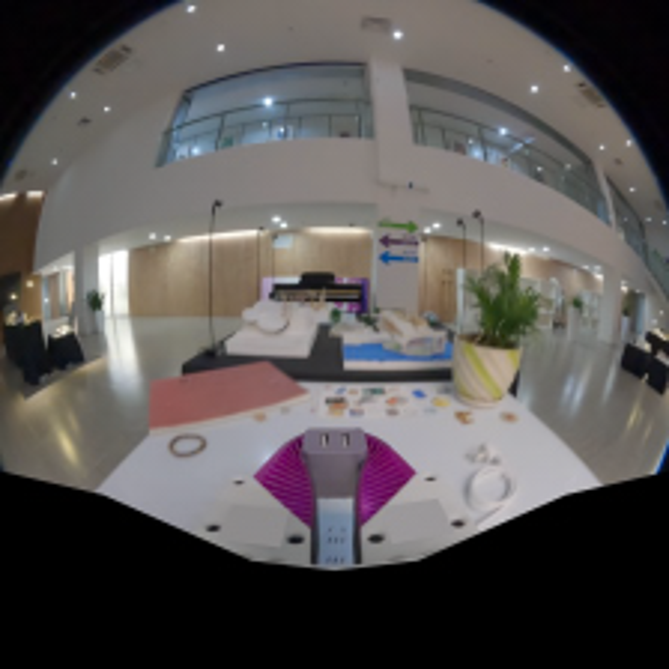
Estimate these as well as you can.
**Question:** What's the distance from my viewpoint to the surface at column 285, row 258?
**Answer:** 540.8cm

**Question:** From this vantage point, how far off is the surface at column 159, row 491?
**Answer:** 25.2cm

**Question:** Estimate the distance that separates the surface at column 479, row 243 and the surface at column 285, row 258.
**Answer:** 432.9cm

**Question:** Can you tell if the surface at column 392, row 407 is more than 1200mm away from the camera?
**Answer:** no

